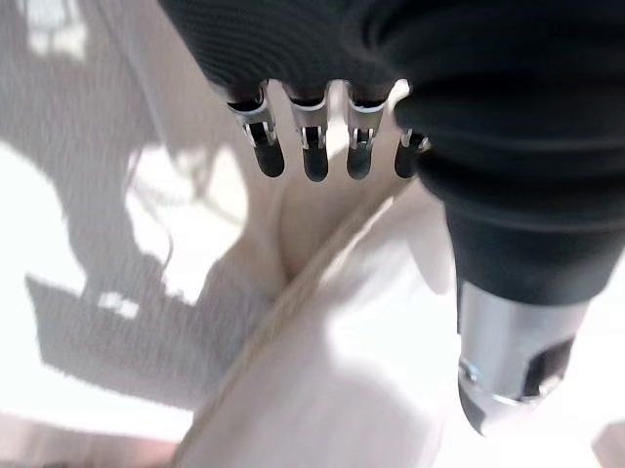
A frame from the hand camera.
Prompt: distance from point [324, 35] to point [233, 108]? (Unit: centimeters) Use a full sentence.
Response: The straight-line distance between point [324, 35] and point [233, 108] is 6.8 centimeters.

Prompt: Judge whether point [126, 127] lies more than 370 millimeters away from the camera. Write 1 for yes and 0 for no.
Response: 0

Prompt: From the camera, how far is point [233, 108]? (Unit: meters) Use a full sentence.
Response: Seen from the camera, point [233, 108] lies at a depth of 0.120 meters.

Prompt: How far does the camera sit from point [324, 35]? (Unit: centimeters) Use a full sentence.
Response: Point [324, 35] lies at roughly 6.3 centimeters from the camera.

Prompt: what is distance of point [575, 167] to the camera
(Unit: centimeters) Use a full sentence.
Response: The estimated depth of point [575, 167] from the camera is 5.0 centimeters.

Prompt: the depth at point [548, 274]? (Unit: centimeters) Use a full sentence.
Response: The camera sees point [548, 274] at a depth of 6.1 centimeters.

